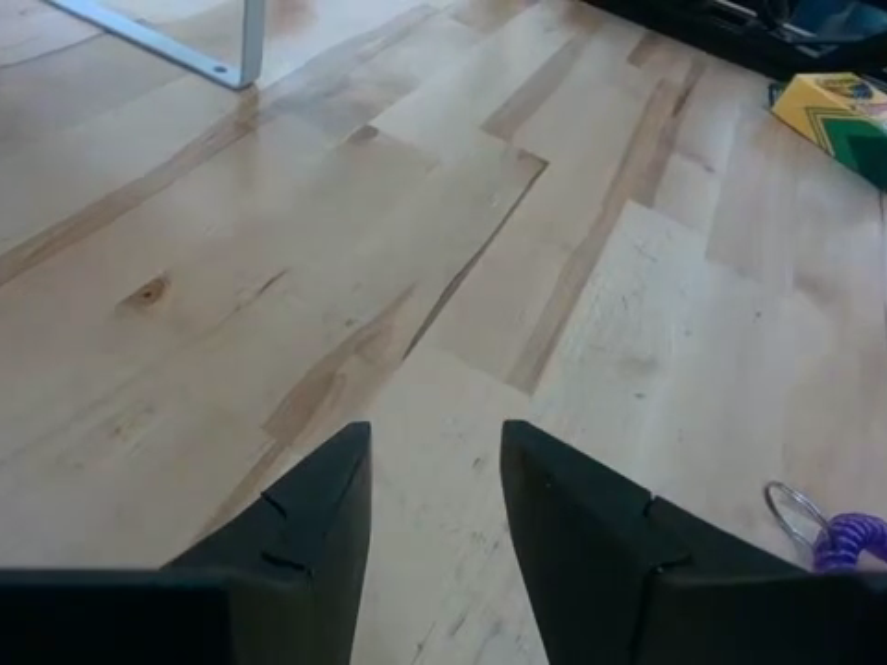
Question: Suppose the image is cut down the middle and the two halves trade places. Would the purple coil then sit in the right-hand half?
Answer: no

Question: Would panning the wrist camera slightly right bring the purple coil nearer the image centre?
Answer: yes

